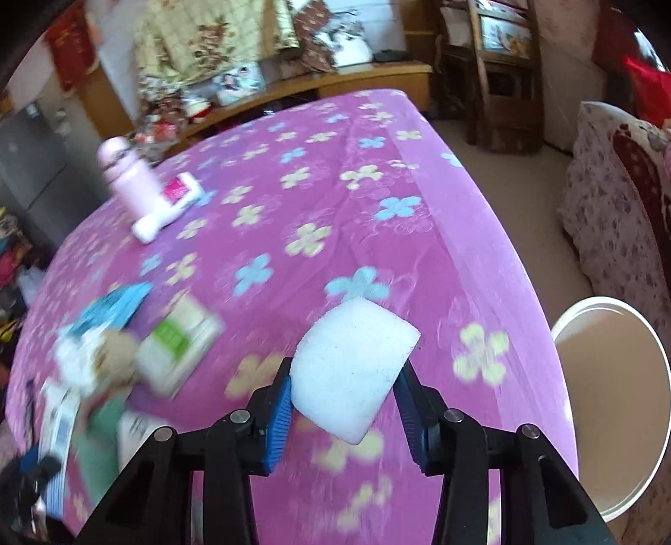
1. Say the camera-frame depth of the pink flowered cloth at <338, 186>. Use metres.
The camera is 0.278 metres from the pink flowered cloth at <338, 186>.
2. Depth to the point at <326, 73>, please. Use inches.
Depth: 43.1 inches.
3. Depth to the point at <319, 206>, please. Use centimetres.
26.2 centimetres.
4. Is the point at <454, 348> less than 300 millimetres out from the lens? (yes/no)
yes
